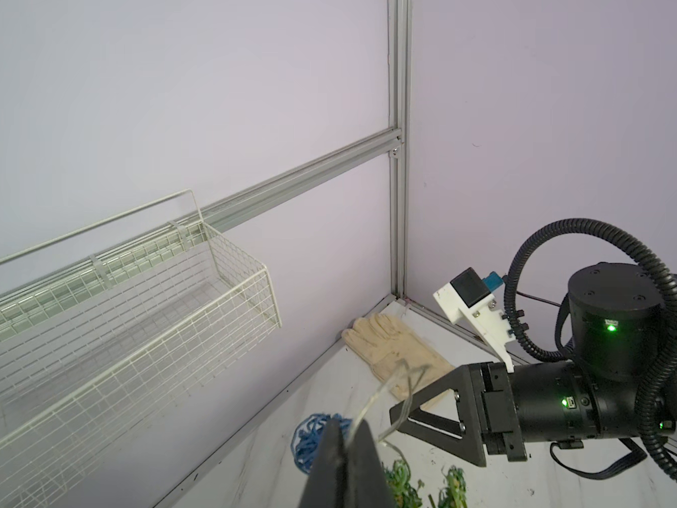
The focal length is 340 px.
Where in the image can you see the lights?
(305, 443)

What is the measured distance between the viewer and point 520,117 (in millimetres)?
531

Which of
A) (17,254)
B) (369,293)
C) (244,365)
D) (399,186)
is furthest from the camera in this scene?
(369,293)

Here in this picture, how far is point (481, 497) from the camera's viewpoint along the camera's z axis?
51.5 centimetres

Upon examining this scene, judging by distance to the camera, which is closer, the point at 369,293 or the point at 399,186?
the point at 399,186

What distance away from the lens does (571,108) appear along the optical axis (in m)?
0.477

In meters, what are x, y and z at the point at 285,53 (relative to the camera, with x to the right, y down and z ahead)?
(-0.074, -0.262, 0.470)

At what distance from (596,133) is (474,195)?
215mm

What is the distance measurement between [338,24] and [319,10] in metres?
0.041

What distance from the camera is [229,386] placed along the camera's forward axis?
60.7 centimetres

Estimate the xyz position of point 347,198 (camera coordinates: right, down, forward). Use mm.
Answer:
(18, -103, 668)

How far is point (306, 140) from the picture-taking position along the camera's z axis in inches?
21.55

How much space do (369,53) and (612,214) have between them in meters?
0.461

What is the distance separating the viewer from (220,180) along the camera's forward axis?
46.4cm

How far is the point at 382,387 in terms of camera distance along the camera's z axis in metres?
0.687

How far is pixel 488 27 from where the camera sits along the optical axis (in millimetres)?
506

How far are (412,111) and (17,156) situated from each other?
588mm

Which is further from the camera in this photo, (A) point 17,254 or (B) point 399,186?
(B) point 399,186
